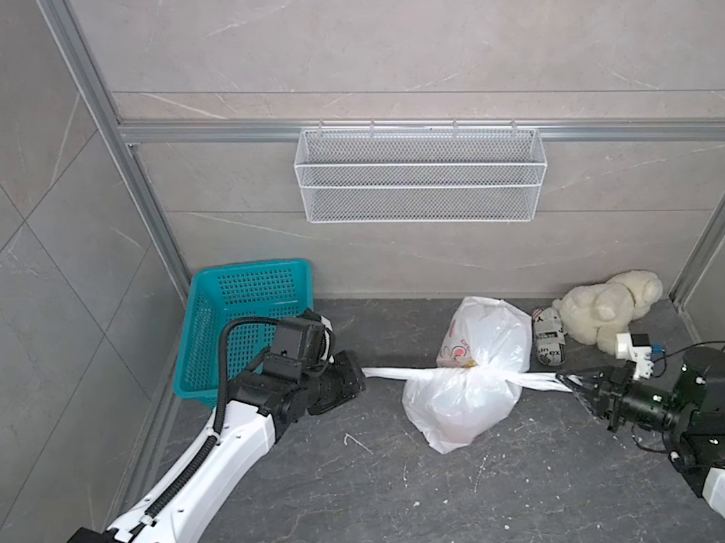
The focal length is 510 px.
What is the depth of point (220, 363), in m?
0.601
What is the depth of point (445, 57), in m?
0.842
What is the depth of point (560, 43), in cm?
83.5
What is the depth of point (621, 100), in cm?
90.6
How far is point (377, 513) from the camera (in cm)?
90.4
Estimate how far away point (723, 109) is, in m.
0.920
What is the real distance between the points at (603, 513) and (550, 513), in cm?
9.3
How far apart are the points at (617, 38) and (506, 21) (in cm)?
18.6
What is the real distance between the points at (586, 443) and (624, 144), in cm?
57.4
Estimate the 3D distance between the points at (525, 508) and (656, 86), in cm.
77.5
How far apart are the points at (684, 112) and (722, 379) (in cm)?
57.0
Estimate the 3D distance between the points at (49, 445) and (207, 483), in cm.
49.1
